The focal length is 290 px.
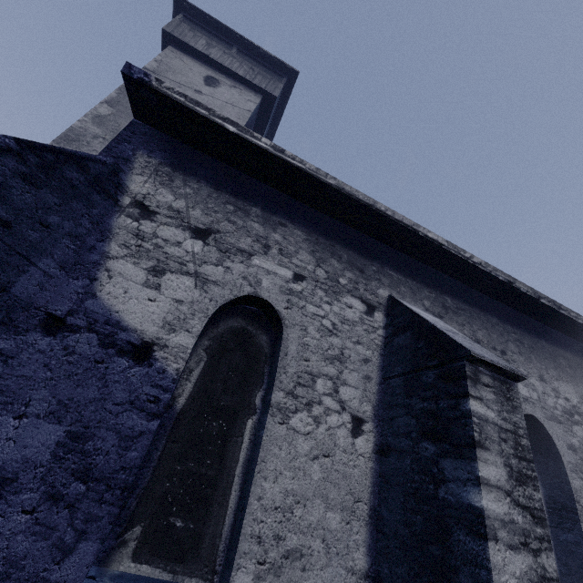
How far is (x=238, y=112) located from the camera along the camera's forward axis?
343 inches

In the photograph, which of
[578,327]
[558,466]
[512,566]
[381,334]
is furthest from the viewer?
[578,327]

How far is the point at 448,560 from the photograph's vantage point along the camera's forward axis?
212 cm

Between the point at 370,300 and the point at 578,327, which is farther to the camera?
the point at 578,327

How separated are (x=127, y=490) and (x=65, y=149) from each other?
3098 millimetres

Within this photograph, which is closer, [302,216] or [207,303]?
[207,303]

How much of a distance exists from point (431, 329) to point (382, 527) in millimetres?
1994

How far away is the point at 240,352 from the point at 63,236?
2123 millimetres

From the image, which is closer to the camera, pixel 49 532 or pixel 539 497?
pixel 49 532

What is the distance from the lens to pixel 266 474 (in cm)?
270

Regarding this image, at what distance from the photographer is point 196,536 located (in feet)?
8.48

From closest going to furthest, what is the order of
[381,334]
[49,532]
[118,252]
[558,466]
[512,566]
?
[512,566], [49,532], [118,252], [381,334], [558,466]

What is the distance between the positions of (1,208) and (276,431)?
3075mm

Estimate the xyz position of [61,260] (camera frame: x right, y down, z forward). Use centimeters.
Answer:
(-220, -29, 279)

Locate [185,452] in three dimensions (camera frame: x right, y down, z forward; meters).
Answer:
(-1.03, 1.55, 2.82)

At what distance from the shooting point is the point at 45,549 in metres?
2.01

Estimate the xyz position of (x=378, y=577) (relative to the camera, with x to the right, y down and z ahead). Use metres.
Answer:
(0.78, 2.57, 2.62)

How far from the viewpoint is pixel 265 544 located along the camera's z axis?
2.47 m

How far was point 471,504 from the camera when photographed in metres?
2.12

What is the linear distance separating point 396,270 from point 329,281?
1301mm

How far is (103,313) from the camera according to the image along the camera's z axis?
109 inches

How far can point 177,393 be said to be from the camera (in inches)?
118

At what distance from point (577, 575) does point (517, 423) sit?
3105 mm
